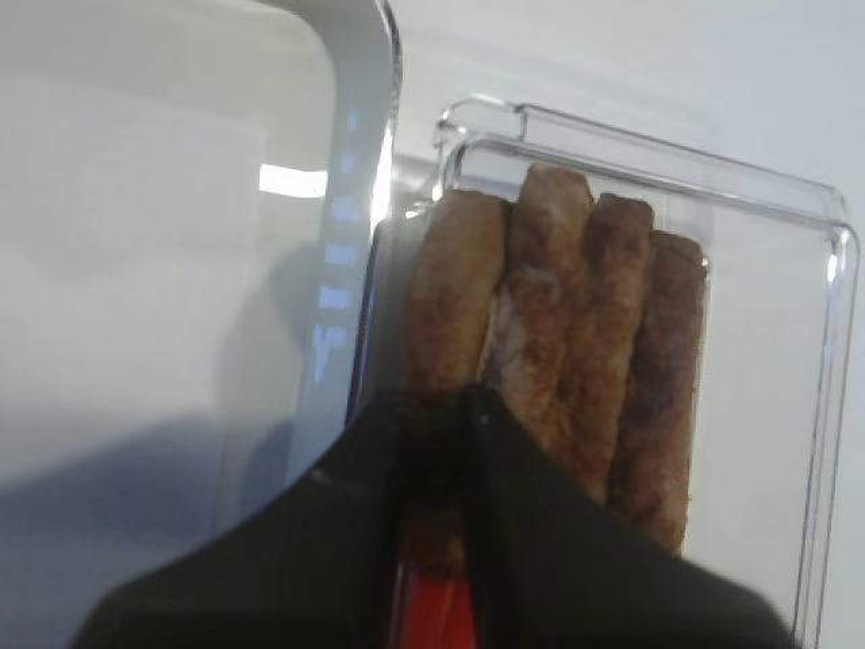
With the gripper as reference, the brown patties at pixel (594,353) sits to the right.
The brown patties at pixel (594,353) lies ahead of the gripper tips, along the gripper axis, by 2 centimeters.
